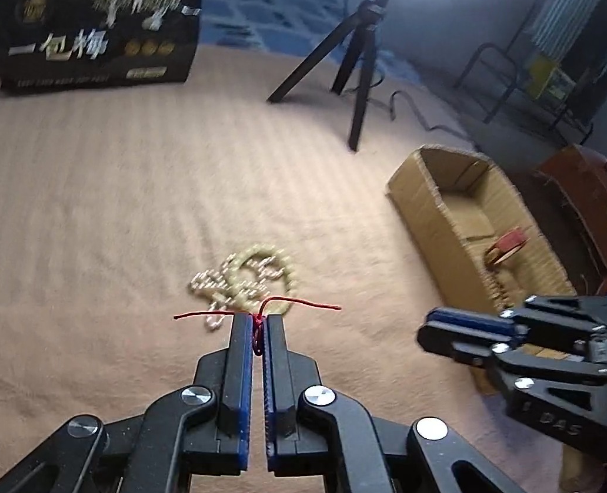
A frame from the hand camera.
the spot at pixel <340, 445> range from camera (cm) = 6.6
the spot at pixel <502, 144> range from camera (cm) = 162.4
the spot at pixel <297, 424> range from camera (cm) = 7.7
